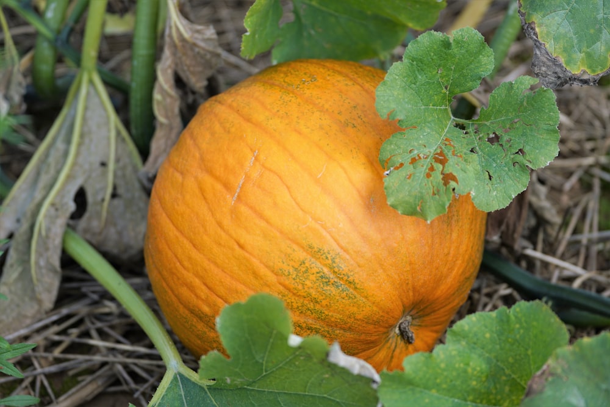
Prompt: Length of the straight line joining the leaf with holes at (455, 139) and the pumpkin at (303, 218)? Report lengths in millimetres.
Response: The distance of the leaf with holes at (455, 139) from the pumpkin at (303, 218) is about 125 mm.

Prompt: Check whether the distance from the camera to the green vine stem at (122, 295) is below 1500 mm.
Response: Yes

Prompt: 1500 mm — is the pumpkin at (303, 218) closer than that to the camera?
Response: Yes

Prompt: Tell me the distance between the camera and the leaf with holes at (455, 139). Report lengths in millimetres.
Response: The leaf with holes at (455, 139) has a depth from the camera of 722 mm.

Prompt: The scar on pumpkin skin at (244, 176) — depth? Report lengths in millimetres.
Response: The scar on pumpkin skin at (244, 176) sits 751 mm from the camera.

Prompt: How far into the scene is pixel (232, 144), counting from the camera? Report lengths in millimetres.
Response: The distance from the camera to pixel (232, 144) is 769 mm.

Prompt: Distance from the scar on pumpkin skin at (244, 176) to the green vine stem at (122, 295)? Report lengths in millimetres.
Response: A straight line from the green vine stem at (122, 295) to the scar on pumpkin skin at (244, 176) would be 167 mm long.

